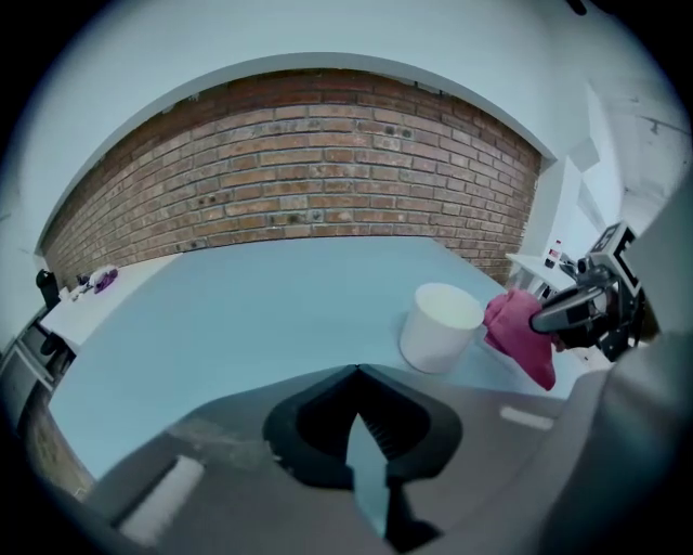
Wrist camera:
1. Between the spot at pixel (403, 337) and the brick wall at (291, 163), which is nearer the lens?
spot at pixel (403, 337)
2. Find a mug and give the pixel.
(440, 324)
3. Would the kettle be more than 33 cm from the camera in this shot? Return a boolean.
not in the image
